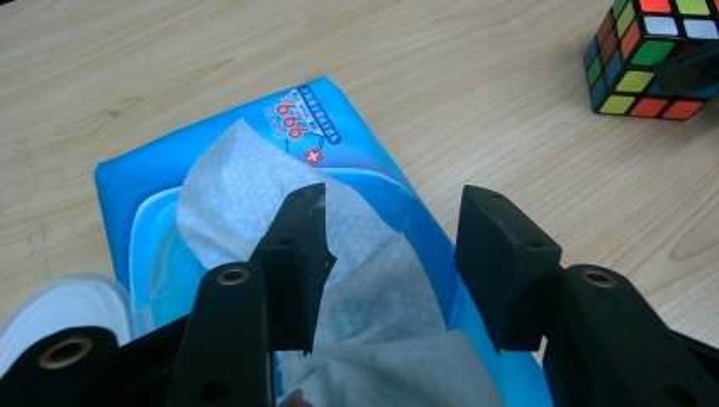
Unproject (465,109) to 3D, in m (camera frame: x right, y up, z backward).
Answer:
(0.071, 0.062, -0.243)

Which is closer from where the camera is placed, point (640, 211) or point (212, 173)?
point (212, 173)

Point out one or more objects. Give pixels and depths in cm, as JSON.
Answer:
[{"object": "limp wipe", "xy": [255, 185], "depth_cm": 13.3}]

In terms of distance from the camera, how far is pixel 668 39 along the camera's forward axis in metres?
0.188

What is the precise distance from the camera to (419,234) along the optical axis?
138 mm

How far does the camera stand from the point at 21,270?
204mm

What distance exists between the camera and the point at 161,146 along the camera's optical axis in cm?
15.8

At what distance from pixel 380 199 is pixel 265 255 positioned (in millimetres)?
77

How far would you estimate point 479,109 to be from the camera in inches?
9.54

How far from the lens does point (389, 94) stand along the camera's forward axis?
25.4cm

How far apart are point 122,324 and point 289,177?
0.234 feet

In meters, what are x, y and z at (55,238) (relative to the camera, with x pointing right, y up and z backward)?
(-0.177, -0.021, -0.213)

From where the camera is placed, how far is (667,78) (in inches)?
7.65

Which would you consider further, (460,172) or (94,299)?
(460,172)

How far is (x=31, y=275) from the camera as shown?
20.2cm

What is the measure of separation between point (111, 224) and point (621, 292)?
0.161 meters

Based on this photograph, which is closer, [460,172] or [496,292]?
[496,292]

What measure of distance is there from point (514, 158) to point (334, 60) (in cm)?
14.7
